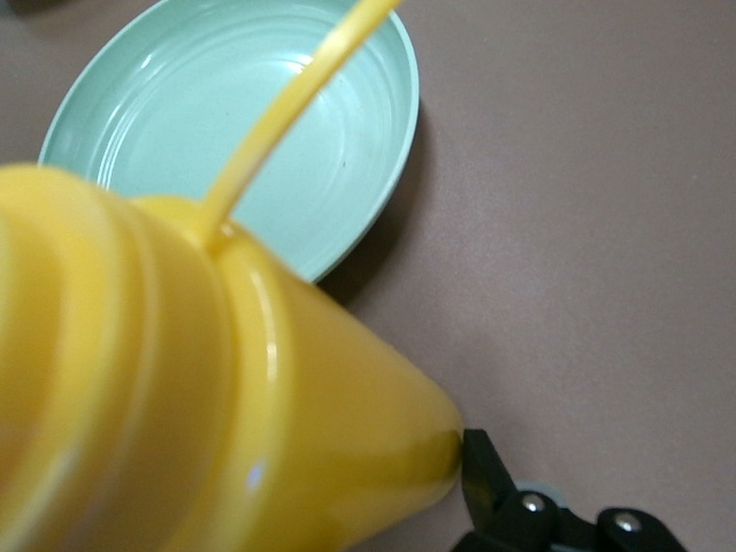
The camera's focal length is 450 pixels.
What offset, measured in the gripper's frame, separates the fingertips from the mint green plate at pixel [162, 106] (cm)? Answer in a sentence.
To bring the fingertips to the mint green plate, the gripper must move 10.5 cm left, 14.5 cm up and 10.2 cm forward.

